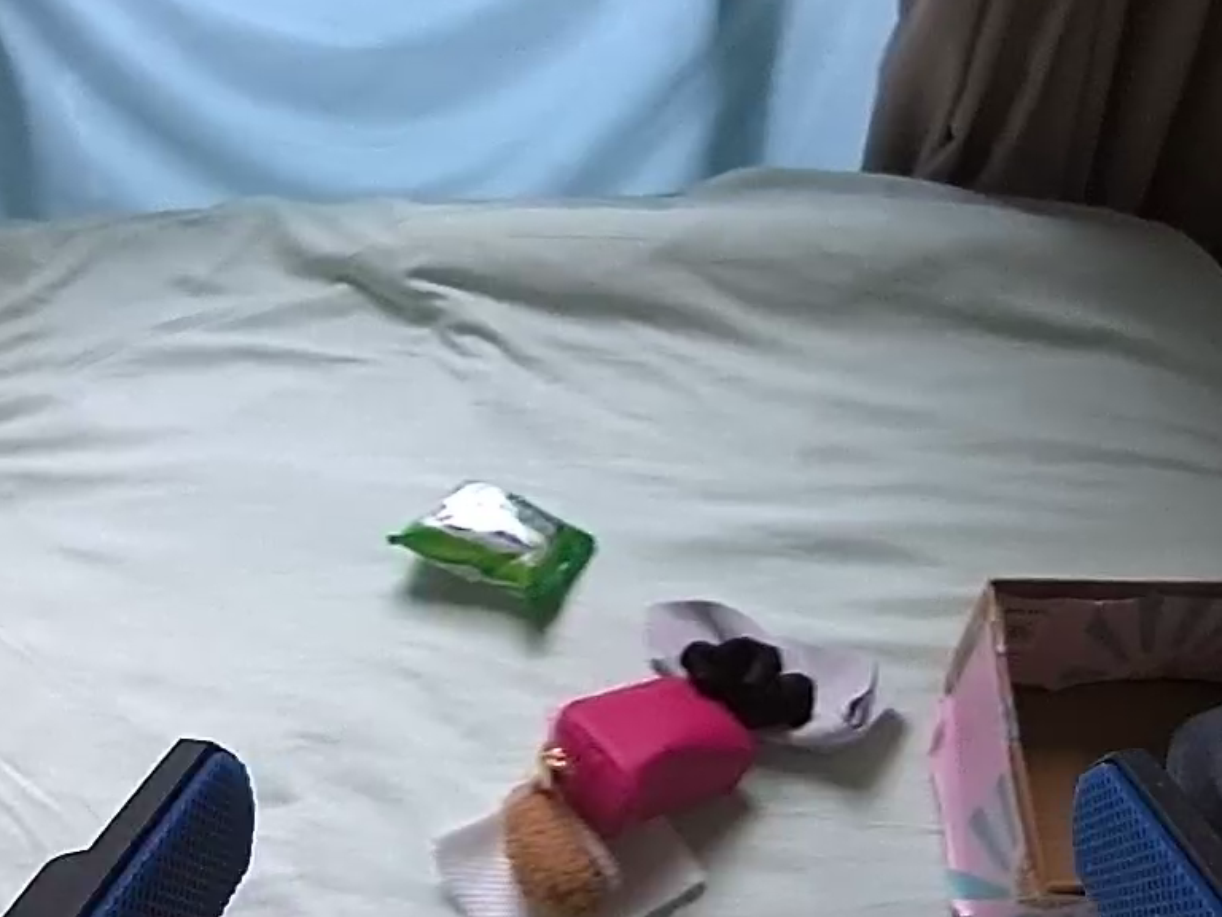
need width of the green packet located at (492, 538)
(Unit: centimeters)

5.7 cm

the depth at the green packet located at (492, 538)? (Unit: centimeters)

56.9 cm

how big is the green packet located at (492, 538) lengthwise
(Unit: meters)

0.095 m

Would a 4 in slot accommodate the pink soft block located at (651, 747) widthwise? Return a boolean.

true

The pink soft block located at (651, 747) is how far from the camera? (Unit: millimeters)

456 mm

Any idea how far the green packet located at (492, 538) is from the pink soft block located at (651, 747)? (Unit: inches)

6.9 in

